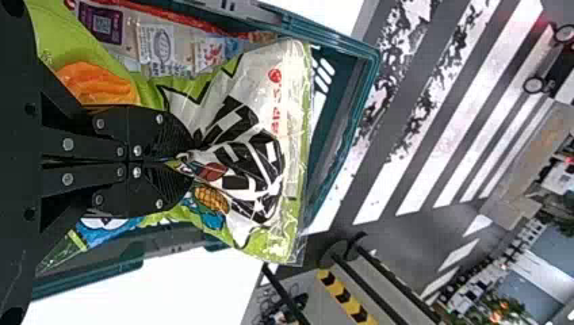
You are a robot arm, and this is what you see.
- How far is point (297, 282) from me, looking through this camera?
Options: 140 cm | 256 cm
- 256 cm
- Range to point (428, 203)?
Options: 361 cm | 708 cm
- 361 cm
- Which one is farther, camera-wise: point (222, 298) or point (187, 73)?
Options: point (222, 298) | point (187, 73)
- point (222, 298)
